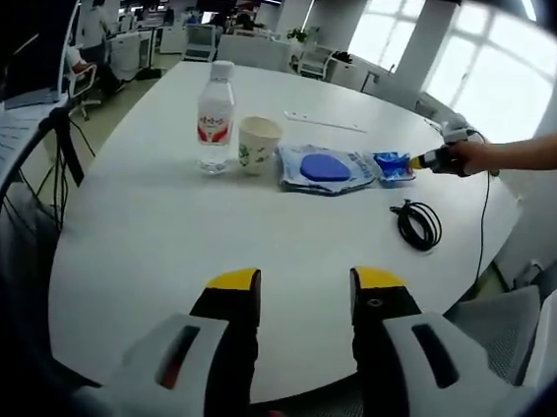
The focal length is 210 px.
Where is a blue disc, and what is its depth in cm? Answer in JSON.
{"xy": [318, 166], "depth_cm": 40.4}
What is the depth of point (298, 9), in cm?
433.1
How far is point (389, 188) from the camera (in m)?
0.450
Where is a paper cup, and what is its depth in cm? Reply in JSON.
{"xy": [259, 148], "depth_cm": 31.1}
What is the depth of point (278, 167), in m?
0.381
